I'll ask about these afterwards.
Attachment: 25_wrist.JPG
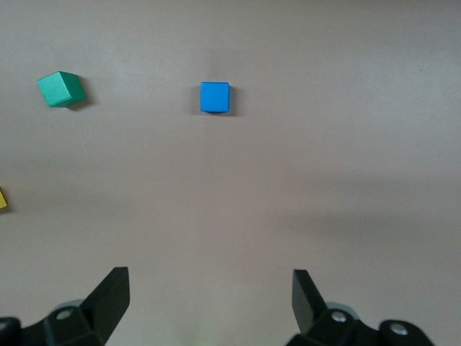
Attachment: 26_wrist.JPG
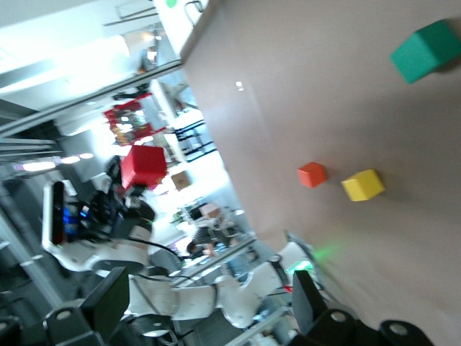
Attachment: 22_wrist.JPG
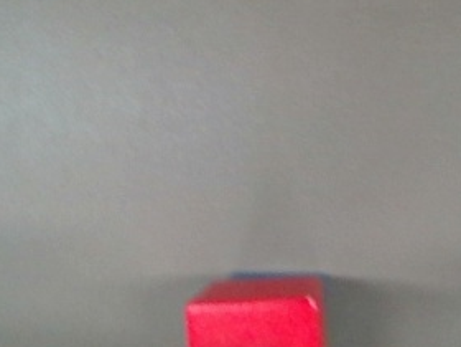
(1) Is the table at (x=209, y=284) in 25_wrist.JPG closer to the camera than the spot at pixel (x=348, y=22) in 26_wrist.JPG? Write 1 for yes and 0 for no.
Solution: 0
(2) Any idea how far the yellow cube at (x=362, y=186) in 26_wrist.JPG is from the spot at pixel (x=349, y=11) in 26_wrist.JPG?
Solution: 32.7cm
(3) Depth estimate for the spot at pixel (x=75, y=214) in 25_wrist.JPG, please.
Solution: 59.8cm
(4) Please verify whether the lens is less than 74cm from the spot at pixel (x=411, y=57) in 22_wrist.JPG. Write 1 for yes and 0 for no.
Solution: 1
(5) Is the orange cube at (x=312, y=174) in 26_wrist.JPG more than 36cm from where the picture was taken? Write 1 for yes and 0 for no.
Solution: 1
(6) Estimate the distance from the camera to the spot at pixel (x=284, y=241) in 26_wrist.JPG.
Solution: 133.3cm
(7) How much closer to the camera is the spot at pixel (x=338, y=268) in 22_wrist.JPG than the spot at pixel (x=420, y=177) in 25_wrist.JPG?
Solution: 21.8cm
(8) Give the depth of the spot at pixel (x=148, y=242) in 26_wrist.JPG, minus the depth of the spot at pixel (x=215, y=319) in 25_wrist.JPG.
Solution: -15.2cm
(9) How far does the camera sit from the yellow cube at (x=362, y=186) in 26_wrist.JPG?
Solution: 57.7cm
